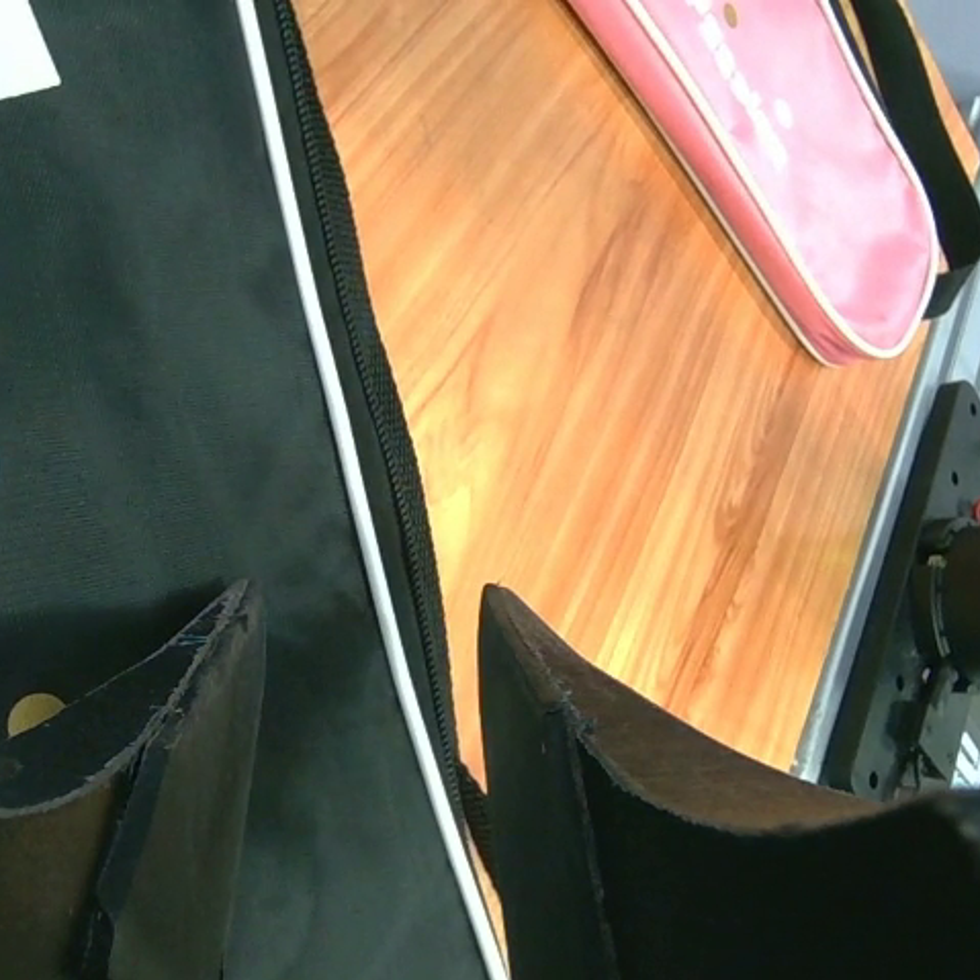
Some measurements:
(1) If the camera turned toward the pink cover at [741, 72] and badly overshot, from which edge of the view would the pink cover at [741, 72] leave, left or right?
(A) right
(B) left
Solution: (B)
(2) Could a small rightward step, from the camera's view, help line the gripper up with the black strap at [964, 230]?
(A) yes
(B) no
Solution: (A)
